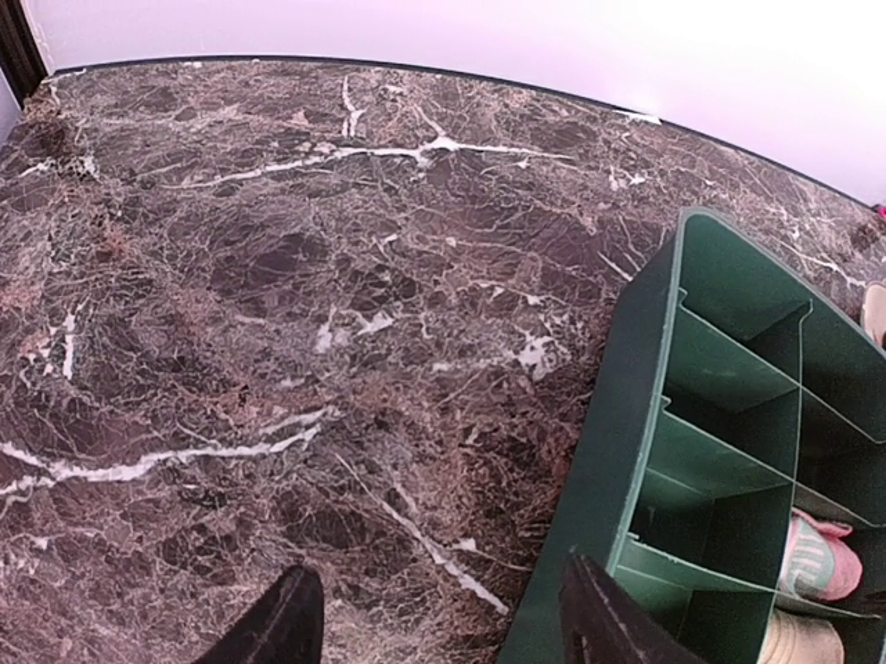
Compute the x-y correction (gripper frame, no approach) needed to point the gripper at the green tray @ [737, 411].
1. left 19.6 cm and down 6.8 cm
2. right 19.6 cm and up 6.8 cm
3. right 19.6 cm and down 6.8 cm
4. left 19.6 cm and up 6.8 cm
3

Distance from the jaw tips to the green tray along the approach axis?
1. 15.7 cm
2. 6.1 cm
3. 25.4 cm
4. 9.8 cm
1

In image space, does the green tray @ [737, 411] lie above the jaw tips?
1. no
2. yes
2

